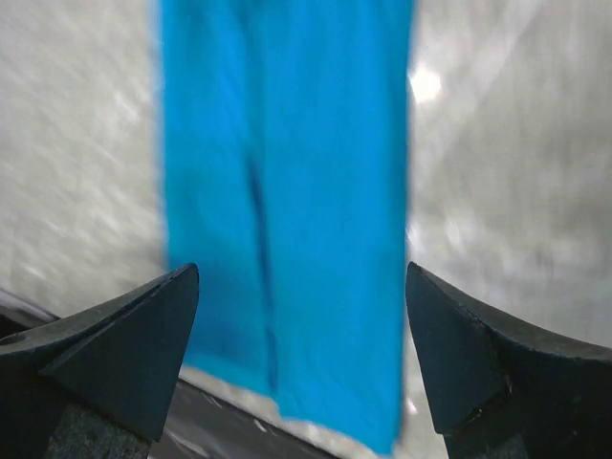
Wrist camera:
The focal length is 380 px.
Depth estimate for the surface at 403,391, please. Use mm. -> 266 millimeters
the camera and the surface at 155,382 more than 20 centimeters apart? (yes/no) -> No
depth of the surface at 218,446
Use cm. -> 36.8 centimeters
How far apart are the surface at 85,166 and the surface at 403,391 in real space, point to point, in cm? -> 35.9 centimeters
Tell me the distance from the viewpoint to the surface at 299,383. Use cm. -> 30.2 centimeters
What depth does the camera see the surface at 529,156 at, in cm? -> 20.0 centimeters
